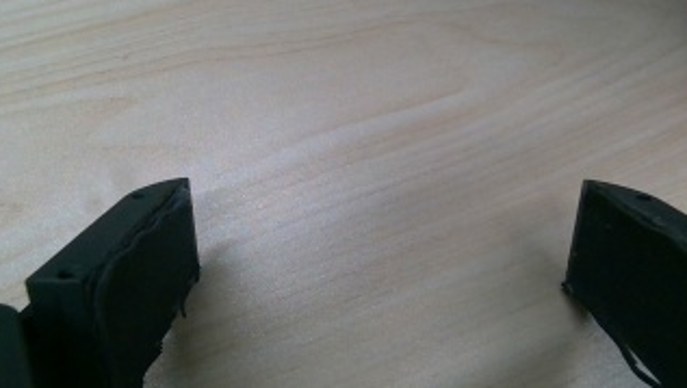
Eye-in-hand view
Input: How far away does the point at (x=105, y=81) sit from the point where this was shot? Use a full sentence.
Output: The point at (x=105, y=81) lies at roughly 12.8 centimetres from the camera.
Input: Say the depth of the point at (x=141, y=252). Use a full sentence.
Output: From where the picture was taken, the point at (x=141, y=252) is about 7.0 centimetres away.
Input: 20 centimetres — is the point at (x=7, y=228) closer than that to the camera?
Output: Yes.
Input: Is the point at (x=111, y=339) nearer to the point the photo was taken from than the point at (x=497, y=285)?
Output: Yes.
